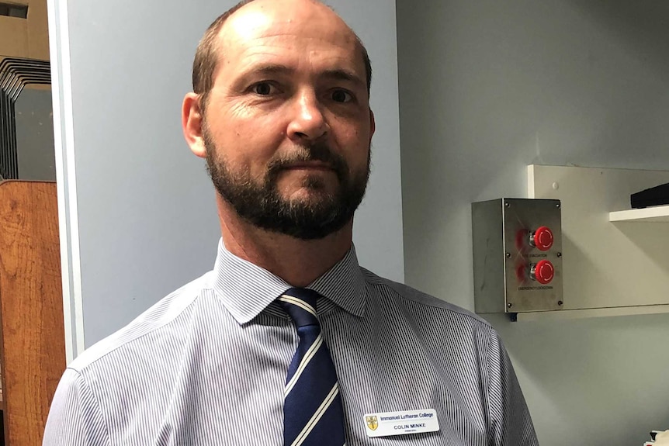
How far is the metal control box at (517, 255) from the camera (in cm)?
143.0
